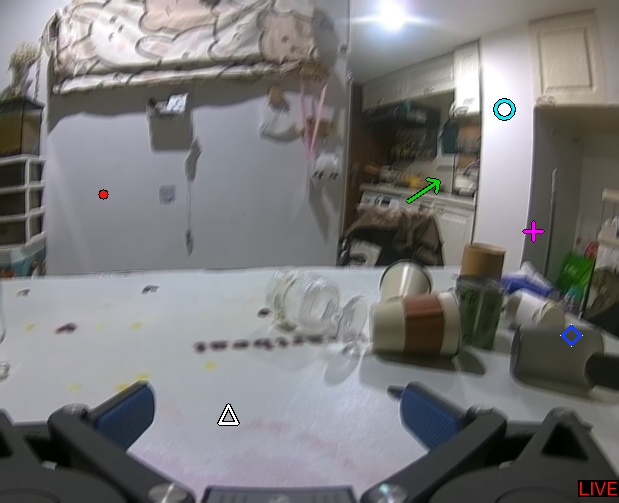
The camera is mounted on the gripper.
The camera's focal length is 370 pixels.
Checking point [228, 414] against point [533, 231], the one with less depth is point [228, 414].
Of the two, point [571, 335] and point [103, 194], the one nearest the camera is point [571, 335].
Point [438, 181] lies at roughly 3.12 metres from the camera.
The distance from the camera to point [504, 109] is 1.82 metres.
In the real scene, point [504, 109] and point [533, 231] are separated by 0.71 metres, point to point.
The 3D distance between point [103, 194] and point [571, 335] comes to 1.34 metres.
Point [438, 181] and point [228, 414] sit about 3.17 metres from each other.
